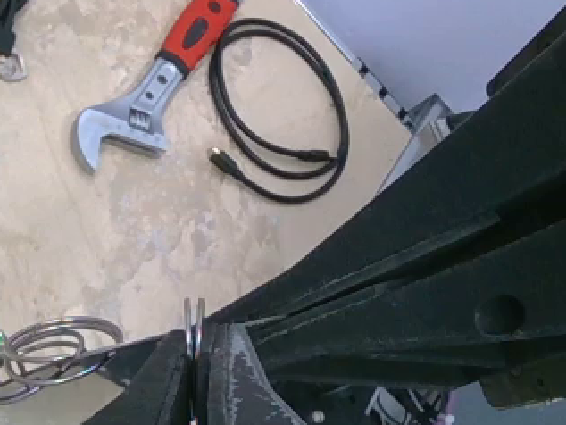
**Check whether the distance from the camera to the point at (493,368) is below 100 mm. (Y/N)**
N

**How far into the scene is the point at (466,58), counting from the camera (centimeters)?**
It's about 74.8 cm away.

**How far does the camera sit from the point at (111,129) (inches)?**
It's roughly 20.9 in from the lens.

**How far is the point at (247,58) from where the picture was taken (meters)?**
0.662 m.

